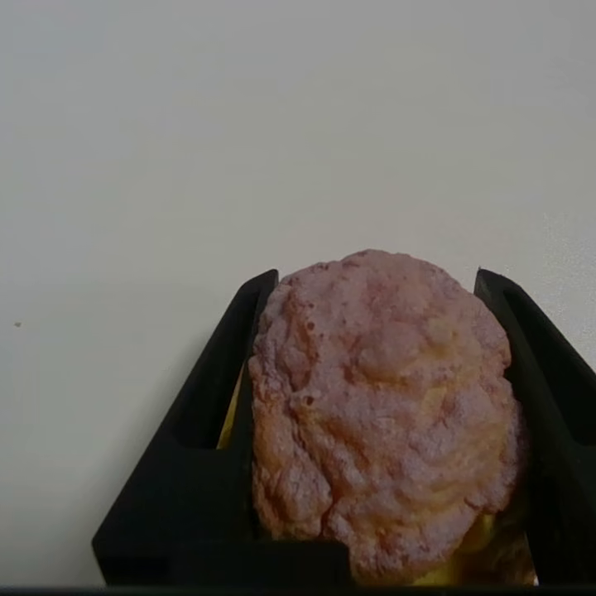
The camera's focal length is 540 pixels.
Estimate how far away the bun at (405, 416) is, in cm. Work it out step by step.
Physical size ~ 4.7 cm
Opposite edges: (253, 422), (520, 412)
Size in the image = sqrt((520 - 253)**2 + (422 - 412)**2) = 267 px
Depth = focal length * physical size / size in the image = 540 * 4.7 / 267 = 9.5 cm
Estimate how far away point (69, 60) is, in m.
0.184
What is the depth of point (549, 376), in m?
0.100
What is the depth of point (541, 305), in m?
0.148
